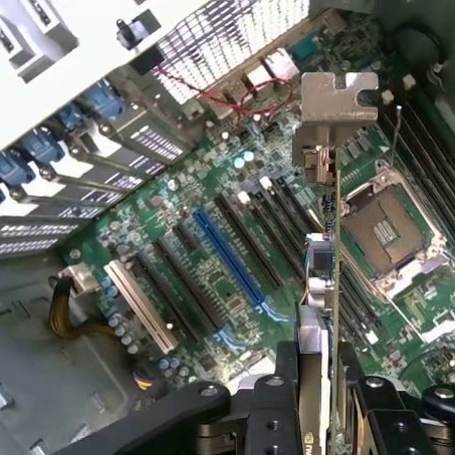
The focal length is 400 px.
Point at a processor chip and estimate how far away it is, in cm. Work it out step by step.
Location: (380, 225)
Endpoints: (363, 192), (401, 265)
Span in the image = sqrt((401 - 363)^2 + (265 - 192)^2) = 82 px
True span ≈ 6.7 cm
Distance = focal length * true span / span in the image = 400 * 6.7 / 82 = 32.7 cm
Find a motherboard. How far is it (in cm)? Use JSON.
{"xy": [203, 245], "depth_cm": 32.6}
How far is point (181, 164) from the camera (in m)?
0.32
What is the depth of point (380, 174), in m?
0.32
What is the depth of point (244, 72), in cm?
29.1
